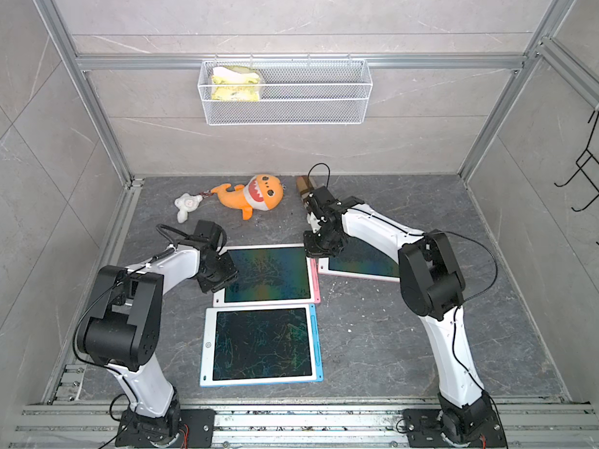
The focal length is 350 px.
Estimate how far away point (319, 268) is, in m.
0.999
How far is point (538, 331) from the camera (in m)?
0.937
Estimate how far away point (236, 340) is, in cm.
86.8
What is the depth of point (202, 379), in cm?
81.1
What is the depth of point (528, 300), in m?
0.986
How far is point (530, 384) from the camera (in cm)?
81.1
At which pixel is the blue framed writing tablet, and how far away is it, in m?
(246, 345), 0.860 m
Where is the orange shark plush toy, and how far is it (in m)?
(261, 192), 1.071 m
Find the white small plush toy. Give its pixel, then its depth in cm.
(186, 204), 110.0 cm
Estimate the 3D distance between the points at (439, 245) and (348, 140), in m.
0.623
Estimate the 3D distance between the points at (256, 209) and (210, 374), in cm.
48.3
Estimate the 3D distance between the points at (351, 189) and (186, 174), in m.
0.584
